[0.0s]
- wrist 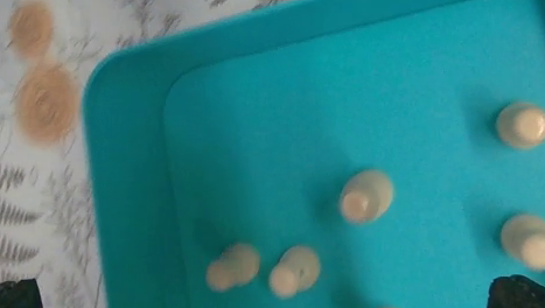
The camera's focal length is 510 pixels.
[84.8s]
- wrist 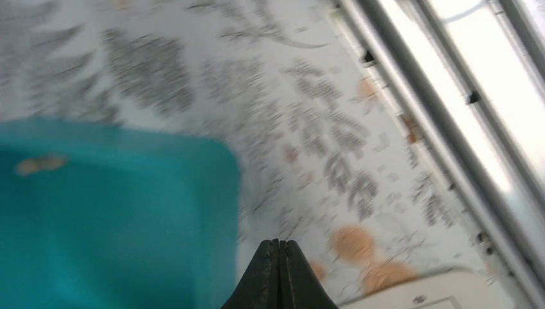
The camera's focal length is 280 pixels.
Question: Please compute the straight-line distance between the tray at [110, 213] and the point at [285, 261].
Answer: 8.2 inches

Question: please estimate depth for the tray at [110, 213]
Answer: 9.0 inches

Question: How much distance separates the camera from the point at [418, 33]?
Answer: 5.6 inches

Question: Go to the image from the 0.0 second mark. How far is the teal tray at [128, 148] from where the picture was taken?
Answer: 7.6 inches

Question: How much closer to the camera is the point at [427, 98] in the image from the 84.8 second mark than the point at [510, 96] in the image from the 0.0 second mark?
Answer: 1.1 inches

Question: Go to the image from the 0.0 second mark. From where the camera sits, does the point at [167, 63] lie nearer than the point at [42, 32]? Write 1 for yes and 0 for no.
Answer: 1

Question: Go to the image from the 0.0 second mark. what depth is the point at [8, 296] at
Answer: 3.4 inches

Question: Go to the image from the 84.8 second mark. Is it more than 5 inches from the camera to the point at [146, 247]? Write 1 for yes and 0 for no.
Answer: 1

